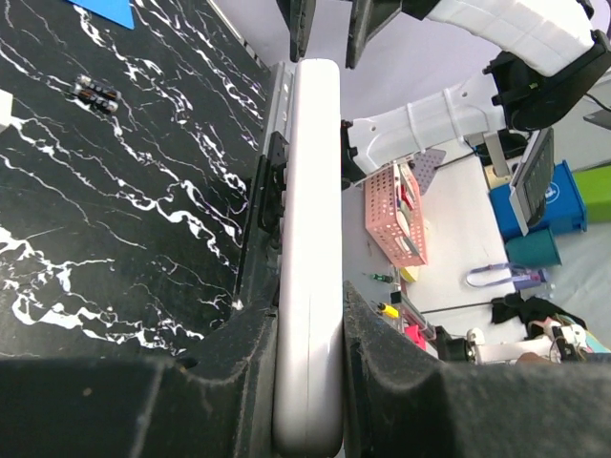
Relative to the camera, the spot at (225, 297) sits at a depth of 48 cm.
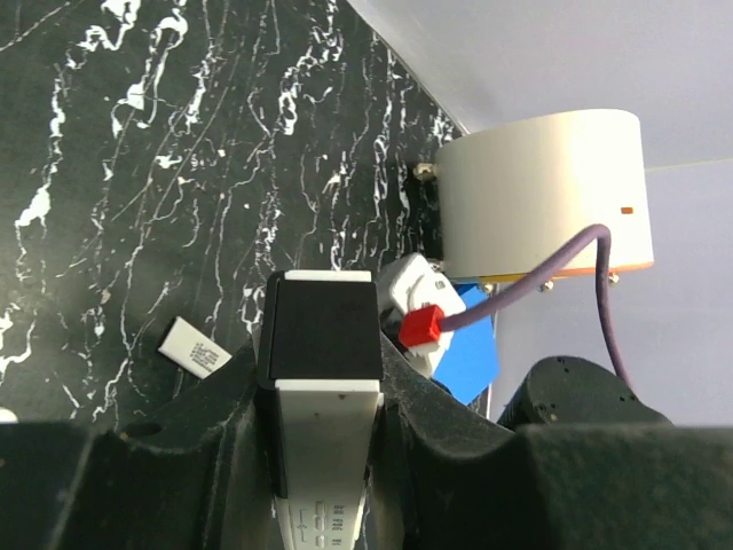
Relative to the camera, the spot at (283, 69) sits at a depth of 47 cm.
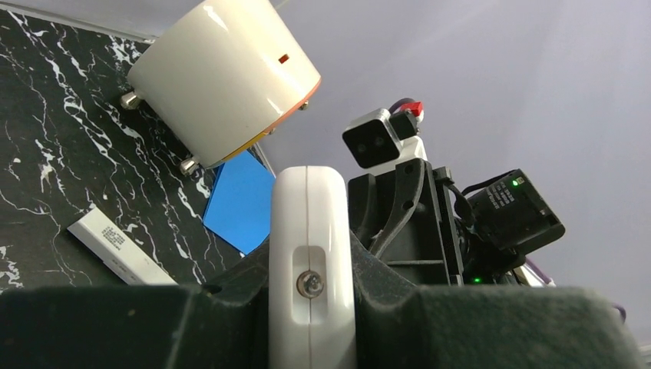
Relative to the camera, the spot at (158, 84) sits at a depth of 44 cm.
